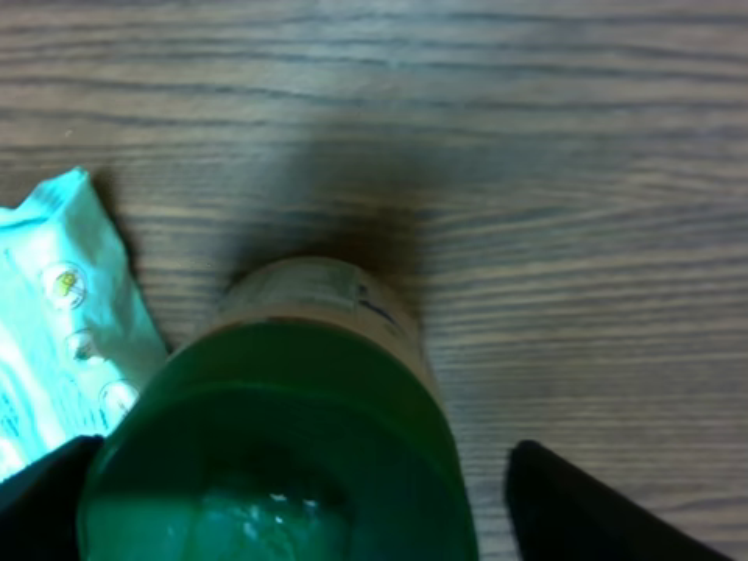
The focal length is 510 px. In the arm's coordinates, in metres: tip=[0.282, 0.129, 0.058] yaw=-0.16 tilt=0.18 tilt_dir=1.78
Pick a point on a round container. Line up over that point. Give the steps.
Round container: pixel (278, 457)
Spot straight below the gripper: (309, 464)
Error right in the image ≈ -0.003 m
Error up in the image ≈ 0.016 m
Image right, in the arm's axes = (cos(yaw), sin(yaw)) = (cos(-0.16), sin(-0.16)) = (0.987, -0.159)
Image up, in the arm's axes = (-sin(yaw), cos(yaw)) = (0.159, 0.987)
Move = error right × image right + error up × image up = -0.003 × (0.987, -0.159) + 0.016 × (0.159, 0.987) = (0.000, 0.016) m
New position = tip + move = (0.282, 0.129) + (0.000, 0.016) = (0.282, 0.145) m
Distance to move = √(0.000² + 0.016²) = 0.016 m
Lined up to begin with (within 0.02 m)? 0.016 < 0.02, so yes
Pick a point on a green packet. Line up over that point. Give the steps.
Green packet: pixel (0, 285)
Spot straight below the gripper: (309, 464)
Error right in the image ≈ -0.086 m
Error up in the image ≈ 0.021 m
Image right, in the arm's axes = (cos(yaw), sin(yaw)) = (cos(-0.16), sin(-0.16)) = (0.987, -0.159)
Image up, in the arm's axes = (-sin(yaw), cos(yaw)) = (0.159, 0.987)
Move = error right × image right + error up × image up = -0.086 × (0.987, -0.159) + 0.021 × (0.159, 0.987) = (-0.082, 0.034) m
New position = tip + move = (0.282, 0.129) + (-0.082, 0.034) = (0.200, 0.163) m
Distance to move = √((-0.082)² + 0.034²) = 0.089 m
Lined up to begin with (within 0.02 m)? 0.089 ≥ 0.02, so no
